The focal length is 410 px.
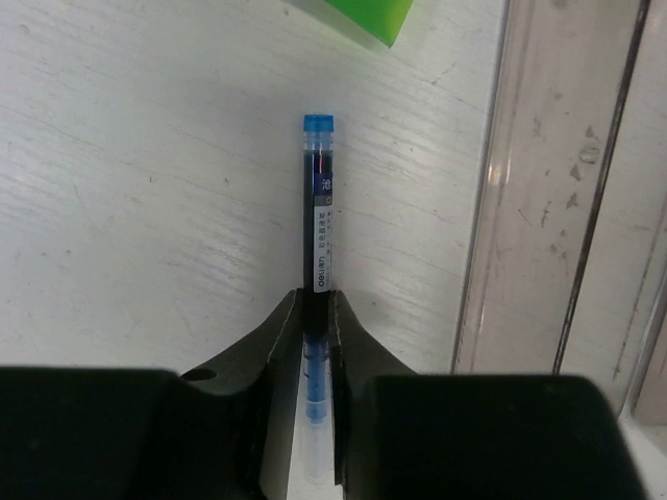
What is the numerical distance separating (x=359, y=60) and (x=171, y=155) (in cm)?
6.6

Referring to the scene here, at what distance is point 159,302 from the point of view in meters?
0.146

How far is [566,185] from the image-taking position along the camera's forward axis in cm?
13.8

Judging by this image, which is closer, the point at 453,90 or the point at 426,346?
the point at 453,90

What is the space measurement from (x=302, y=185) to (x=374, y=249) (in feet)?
0.109

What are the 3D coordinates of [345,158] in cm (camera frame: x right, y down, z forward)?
(0.4, -3.2, 13.3)

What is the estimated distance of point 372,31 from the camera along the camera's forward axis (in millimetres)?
108

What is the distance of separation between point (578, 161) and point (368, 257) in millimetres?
78

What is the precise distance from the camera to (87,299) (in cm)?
14.5

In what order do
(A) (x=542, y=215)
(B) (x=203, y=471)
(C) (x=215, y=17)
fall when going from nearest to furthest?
(B) (x=203, y=471), (C) (x=215, y=17), (A) (x=542, y=215)

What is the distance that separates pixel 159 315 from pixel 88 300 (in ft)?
0.084

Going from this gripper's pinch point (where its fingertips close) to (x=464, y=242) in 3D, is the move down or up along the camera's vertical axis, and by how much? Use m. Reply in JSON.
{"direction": "up", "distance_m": 0.022}

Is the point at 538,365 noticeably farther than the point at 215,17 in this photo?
Yes

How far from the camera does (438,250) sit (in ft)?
0.474

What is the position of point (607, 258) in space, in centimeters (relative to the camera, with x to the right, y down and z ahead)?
(10.0, 0.1, 14.8)

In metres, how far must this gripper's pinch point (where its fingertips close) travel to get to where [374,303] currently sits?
0.021

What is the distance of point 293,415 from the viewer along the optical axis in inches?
4.84

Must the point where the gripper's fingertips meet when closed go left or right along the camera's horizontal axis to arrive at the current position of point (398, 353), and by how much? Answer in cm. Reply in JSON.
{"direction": "right", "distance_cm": 3.1}

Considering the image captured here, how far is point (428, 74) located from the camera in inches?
4.97

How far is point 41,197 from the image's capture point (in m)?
0.133

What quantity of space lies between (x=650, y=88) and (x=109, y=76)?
0.170 m

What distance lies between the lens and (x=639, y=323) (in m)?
0.156

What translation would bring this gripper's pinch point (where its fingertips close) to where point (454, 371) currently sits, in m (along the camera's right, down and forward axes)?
(0.054, 0.029, 0.010)

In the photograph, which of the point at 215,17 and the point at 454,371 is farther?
the point at 454,371

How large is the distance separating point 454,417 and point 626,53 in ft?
0.481

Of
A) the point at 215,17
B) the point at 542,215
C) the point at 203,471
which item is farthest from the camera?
the point at 542,215

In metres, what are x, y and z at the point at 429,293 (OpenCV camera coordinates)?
(0.035, 0.014, 0.149)
